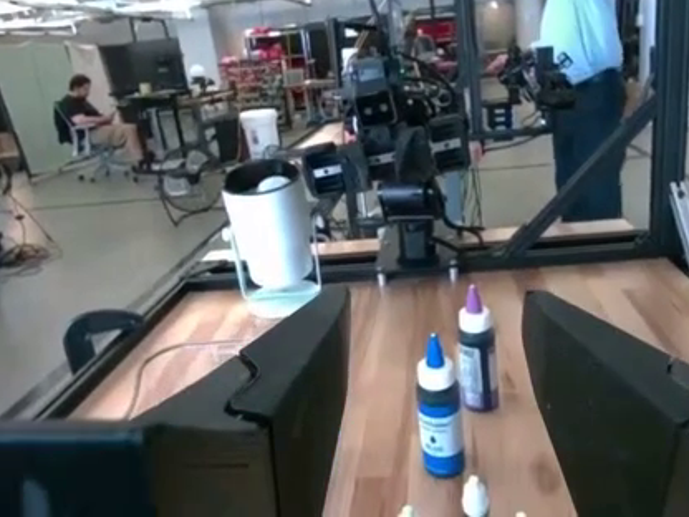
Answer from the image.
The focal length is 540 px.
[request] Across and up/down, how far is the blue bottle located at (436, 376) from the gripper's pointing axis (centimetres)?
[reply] right 1.9, down 19.6
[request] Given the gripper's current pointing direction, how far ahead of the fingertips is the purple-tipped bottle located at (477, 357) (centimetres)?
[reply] 32.1
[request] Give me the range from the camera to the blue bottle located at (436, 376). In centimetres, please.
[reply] 41.2
